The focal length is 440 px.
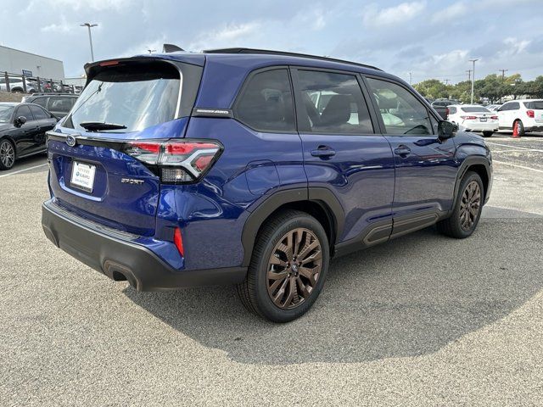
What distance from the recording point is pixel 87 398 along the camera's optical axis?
227 cm

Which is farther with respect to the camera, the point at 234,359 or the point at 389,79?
the point at 389,79

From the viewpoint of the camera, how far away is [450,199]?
454 cm

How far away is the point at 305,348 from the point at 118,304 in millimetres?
1468

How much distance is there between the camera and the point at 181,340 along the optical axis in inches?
111

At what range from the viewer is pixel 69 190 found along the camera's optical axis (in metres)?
3.04

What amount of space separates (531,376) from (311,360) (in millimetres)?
1224

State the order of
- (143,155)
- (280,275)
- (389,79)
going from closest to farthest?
(143,155)
(280,275)
(389,79)

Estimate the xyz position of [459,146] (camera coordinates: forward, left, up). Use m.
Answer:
(4.56, -1.94, 0.59)

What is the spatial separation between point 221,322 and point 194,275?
659 mm

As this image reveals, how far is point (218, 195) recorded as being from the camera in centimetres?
249

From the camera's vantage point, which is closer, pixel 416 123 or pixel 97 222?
pixel 97 222

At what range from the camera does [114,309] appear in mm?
3230

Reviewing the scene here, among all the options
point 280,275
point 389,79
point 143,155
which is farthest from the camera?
point 389,79

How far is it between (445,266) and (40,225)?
4.58m

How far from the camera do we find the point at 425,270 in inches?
158

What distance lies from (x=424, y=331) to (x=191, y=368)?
1.54 metres

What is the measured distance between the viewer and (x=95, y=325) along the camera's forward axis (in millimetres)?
3000

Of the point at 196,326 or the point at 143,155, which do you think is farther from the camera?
the point at 196,326

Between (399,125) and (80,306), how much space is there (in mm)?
3003

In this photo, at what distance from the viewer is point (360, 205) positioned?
134 inches

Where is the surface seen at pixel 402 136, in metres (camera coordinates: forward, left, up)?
(3.85, -1.14, 0.58)

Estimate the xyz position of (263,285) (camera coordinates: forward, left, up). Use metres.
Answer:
(2.83, 0.05, -0.53)
